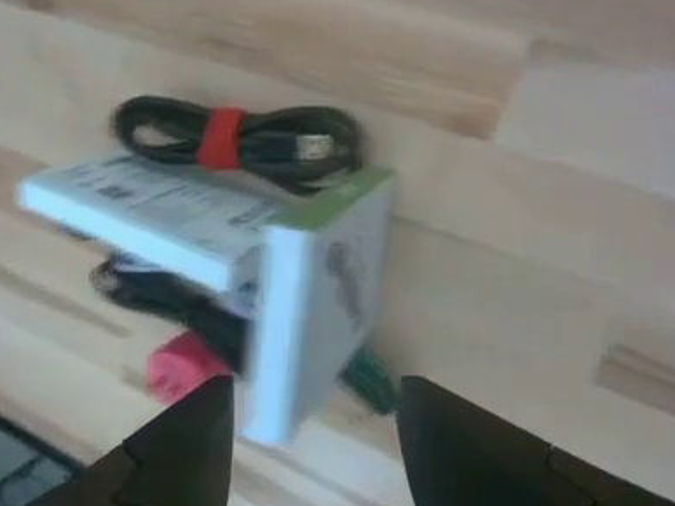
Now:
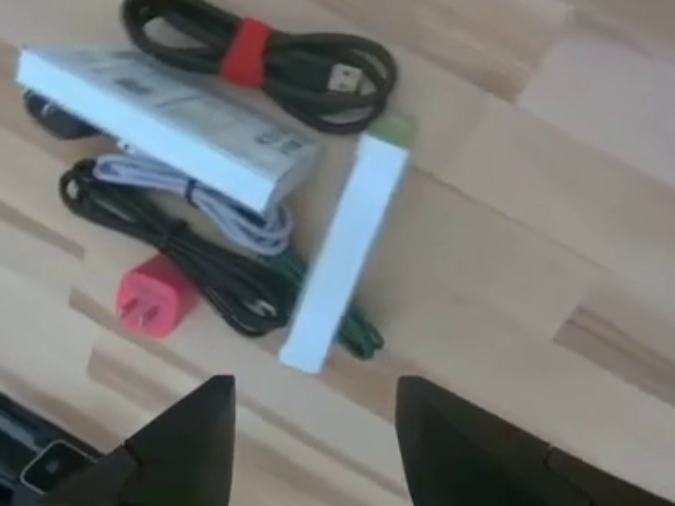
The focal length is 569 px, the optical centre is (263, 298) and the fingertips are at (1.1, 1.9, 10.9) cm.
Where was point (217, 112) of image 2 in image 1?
[192, 201]
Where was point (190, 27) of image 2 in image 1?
[169, 126]
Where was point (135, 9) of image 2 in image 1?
[123, 119]
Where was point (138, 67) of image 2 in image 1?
[127, 170]
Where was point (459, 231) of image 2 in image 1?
[460, 276]
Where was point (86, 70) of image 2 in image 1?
[73, 186]
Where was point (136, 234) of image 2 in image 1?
[164, 314]
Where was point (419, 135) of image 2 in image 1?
[400, 186]
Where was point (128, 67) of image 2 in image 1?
[116, 173]
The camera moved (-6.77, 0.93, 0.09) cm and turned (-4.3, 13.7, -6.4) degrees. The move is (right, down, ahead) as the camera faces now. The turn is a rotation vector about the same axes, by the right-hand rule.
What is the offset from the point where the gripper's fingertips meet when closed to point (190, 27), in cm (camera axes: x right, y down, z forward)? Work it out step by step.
In image 1: (169, 126)
Lens distortion: small
With the camera's turn undone = (169, 126) rotated by (4.3, -13.7, 6.4) degrees = (41, 46)
Disparity in x = 41 − 190 = -149 px
Pixels from centre = 41 − 263 = -222 px
Depth = (focal length × move right − pixels from centre × move ahead) / disparity = (569 × (-6.77) − (-222) × 0.09) / (-149) = (-3852.13 − (-19.98)) / (-149) = -3832.15 / (-149) = 25.7 cm
Right of the camera = (x − centre x) × depth / focal length = (190 − 263) × 25.7 / 569 = -3.3 cm
Down from the camera = (y − centre y) × depth / focal length = (27 − 298) × 25.7 / 569 = -12.2 cm
From the fingertips = (right, down, depth) − fingertips = (-3.3, -12.2, 25.7) − (1.1, 1.9, 10.9) = (-4.4, -14.1, 14.8) cm
Between the fingers? no
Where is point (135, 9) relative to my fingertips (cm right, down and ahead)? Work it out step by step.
In image 1: (123, 119)
Lens distortion: small
With the camera's turn undone = (123, 119) rotated by (4.3, -13.7, 6.4) degrees = (-13, 27)
Disparity in x = -13 − 135 = -148 px
Pixels from centre = -13 − 263 = -276 px
Depth = (focal length × move right − pixels from centre × move ahead) / disparity = (569 × (-6.77) − (-276) × 0.09) / (-148) = (-3852.13 − (-24.84)) / (-148) = -3827.29 / (-148) = 25.9 cm
Right of the camera ≈ -5.9 cm
Down from the camera ≈ -13.3 cm
From the fingertips = (right, down, depth) − fingertips = (-5.9, -13.3, 25.9) − (1.1, 1.9, 10.9) = (-7.0, -15.2, 15.0) cm
Between the fingers? no
